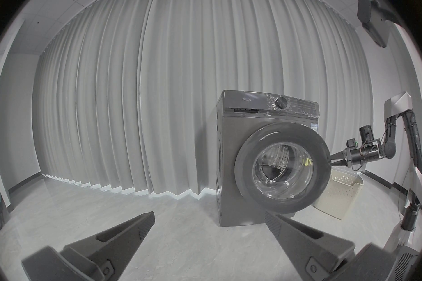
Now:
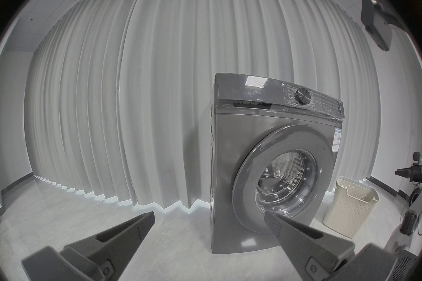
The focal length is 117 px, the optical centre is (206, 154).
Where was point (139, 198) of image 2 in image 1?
[155, 187]
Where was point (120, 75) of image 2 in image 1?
[140, 82]
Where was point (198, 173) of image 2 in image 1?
[206, 163]
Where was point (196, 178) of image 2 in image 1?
[204, 168]
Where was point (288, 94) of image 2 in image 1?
[270, 102]
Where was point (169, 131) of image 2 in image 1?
[183, 129]
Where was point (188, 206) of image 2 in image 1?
[198, 193]
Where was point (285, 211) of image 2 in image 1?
[275, 187]
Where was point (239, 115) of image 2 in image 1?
[238, 117]
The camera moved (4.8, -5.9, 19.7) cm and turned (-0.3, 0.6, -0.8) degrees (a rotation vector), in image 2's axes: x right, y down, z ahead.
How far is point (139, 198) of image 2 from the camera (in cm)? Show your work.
Same point in image 1: (155, 187)
Lens distortion: too large to triangulate
Depth ≈ 87.7 cm
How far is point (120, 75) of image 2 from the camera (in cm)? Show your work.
Same point in image 1: (140, 82)
Lens distortion: too large to triangulate
Depth ≈ 60.9 cm
